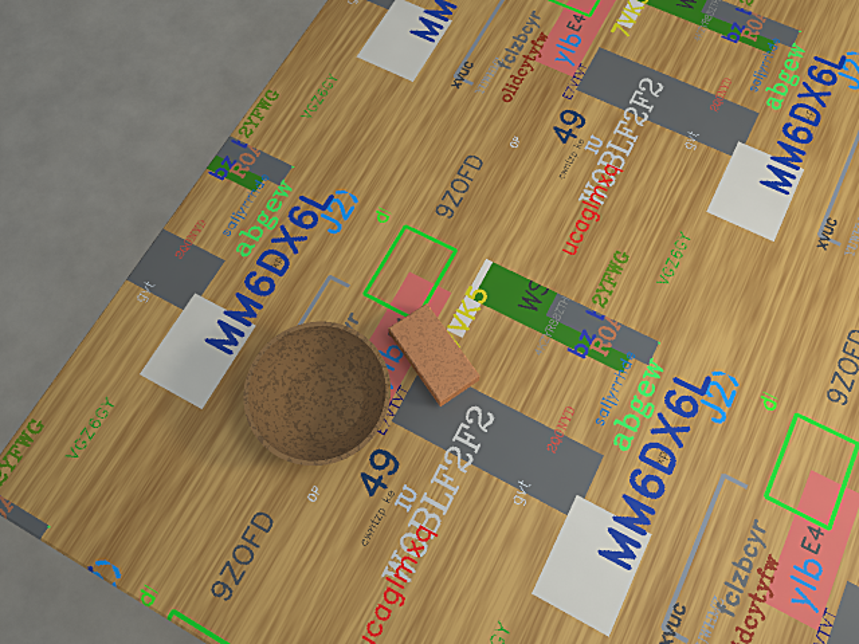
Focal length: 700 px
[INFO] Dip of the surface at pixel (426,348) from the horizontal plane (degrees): 0
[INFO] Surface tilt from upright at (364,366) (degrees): 38
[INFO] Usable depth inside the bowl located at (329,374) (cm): 2.6
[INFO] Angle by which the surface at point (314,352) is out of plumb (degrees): 41
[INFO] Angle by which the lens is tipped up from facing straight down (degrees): 19
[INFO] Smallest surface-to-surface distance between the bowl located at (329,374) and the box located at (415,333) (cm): 2.0
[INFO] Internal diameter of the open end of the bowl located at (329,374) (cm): 8.1
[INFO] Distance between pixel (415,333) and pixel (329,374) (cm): 6.1
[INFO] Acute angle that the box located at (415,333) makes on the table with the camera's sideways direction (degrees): 56
